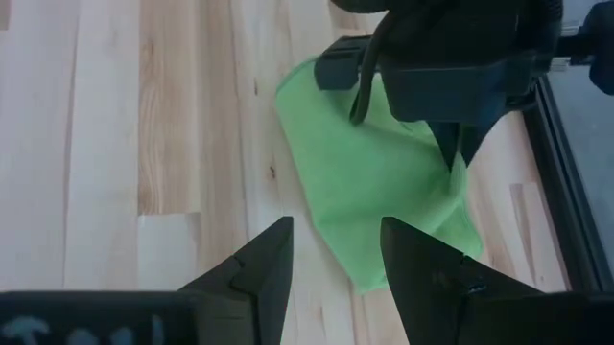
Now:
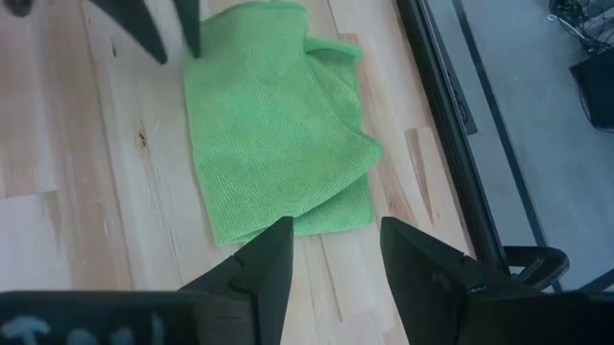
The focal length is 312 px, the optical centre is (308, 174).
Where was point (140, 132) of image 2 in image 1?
[271, 166]
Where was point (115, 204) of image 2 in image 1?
[245, 230]
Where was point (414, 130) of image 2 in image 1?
[520, 185]
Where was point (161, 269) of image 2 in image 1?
hidden
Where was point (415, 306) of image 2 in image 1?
on the gripper
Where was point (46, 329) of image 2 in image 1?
on the gripper
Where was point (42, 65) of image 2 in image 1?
[200, 101]
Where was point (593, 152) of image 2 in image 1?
out of view
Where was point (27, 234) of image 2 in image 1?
[175, 249]
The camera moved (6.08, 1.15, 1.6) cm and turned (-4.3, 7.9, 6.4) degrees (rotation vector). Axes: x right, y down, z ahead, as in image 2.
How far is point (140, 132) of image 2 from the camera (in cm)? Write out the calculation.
In image 1: (271, 166)
Lens distortion: small
Corrected for the turn = (271, 166) rotated by (4.3, -7.9, -6.4) degrees = (224, 149)
Parallax in x = 224 − 140 = 84 px
Pixels from centre = 224 − 308 = -84 px
Depth = (focal length × move right − pixels from centre × move ahead) ÷ parallax = (312 × 6.08 − (-84) × 1.6) ÷ 84 = (1896.96 − (-134.4)) ÷ 84 = 2031.36 ÷ 84 = 24.2 cm
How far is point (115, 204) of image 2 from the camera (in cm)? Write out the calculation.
In image 1: (245, 230)
Lens distortion: small
Corrected for the turn = (245, 230) rotated by (4.3, -7.9, -6.4) degrees = (205, 217)
Parallax in x = 205 − 115 = 90 px
Pixels from centre = 205 − 308 = -103 px
Depth = (focal length × move right − pixels from centre × move ahead) ÷ parallax = (312 × 6.08 − (-103) × 1.6) ÷ 90 = (1896.96 − (-164.8)) ÷ 90 = 2061.76 ÷ 90 = 22.9 cm
